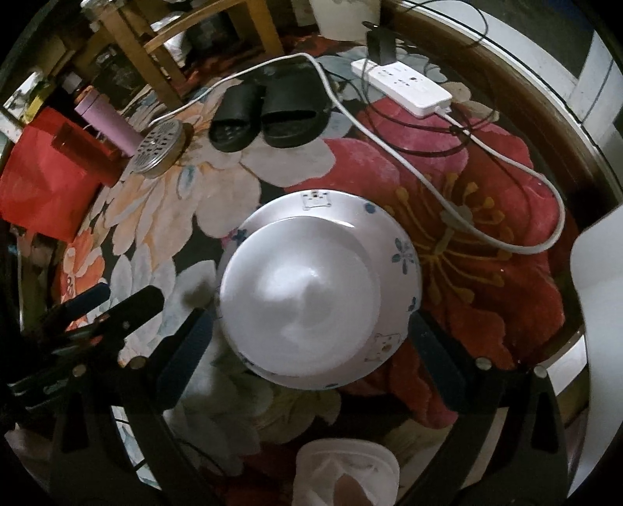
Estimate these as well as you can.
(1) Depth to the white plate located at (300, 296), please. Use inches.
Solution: about 6.8 inches
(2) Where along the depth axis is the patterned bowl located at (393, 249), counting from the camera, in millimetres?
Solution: about 216 millimetres
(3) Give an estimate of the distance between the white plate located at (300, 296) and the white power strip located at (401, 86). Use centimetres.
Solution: about 36.2 centimetres
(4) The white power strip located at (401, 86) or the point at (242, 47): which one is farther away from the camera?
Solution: the point at (242, 47)
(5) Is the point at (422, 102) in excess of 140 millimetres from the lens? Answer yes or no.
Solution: yes
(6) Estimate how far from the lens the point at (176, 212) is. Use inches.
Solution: about 13.7 inches
